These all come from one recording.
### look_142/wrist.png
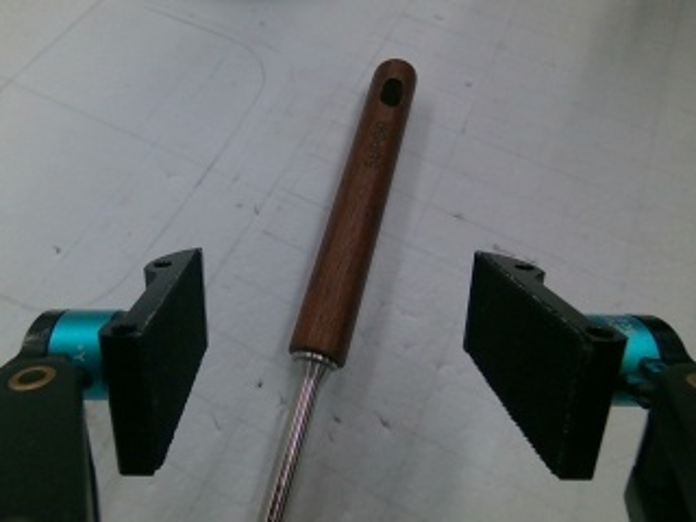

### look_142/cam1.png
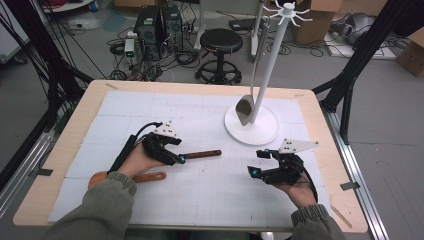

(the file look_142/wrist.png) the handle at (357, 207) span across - 17 millimeters
